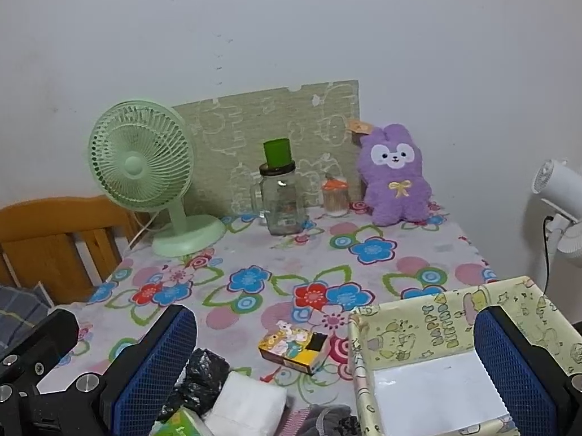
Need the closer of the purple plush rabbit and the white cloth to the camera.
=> the white cloth
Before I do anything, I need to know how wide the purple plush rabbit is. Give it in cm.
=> 11.9 cm
